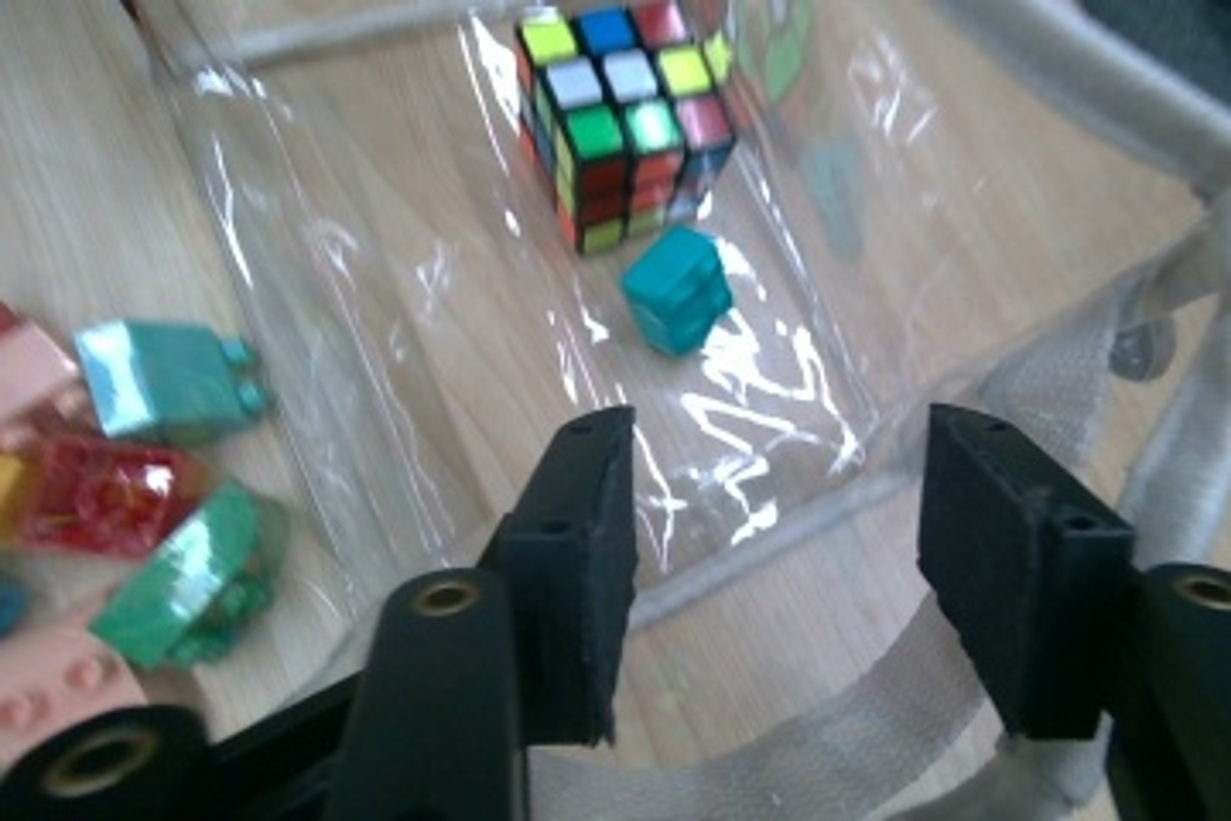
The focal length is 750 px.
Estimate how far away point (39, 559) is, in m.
0.214
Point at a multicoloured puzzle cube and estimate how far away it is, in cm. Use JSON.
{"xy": [630, 138], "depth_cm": 23.1}
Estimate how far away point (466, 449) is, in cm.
25.1
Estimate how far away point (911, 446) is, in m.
0.293
